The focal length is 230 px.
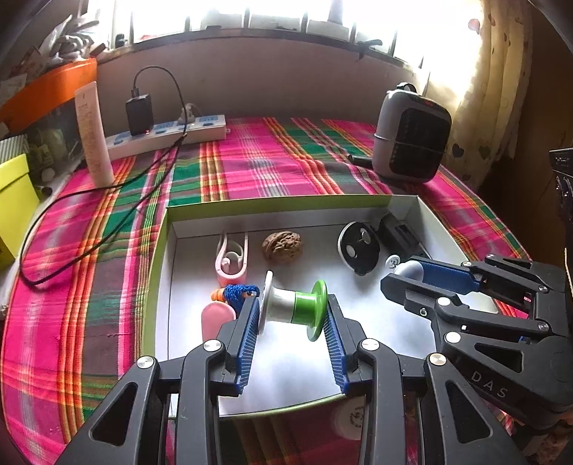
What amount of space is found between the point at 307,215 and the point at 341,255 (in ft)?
0.166

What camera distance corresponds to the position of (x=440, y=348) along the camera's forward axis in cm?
7.3

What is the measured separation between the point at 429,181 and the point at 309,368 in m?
0.358

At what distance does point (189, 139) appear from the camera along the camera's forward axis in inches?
12.64

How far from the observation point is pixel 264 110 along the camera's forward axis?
0.501m

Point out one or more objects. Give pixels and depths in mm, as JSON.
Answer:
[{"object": "shallow white cardboard tray", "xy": [162, 288], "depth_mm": 131}, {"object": "white-and-green plastic spool", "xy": [294, 307], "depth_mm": 104}]

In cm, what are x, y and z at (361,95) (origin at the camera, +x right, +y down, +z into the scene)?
(20.7, -38.6, 52.8)

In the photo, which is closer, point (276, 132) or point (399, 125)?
point (399, 125)

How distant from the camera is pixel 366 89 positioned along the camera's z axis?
1.697ft

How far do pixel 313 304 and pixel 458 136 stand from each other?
805 mm

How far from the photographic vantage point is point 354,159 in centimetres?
32.0

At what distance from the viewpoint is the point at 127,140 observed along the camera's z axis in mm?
291

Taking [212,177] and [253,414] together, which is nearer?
[253,414]

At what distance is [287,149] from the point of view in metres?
0.334

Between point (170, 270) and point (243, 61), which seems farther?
point (243, 61)

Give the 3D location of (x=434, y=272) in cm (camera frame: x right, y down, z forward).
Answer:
(10.1, 2.6, 13.1)

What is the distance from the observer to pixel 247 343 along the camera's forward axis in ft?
0.269

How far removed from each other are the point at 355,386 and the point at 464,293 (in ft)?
0.363
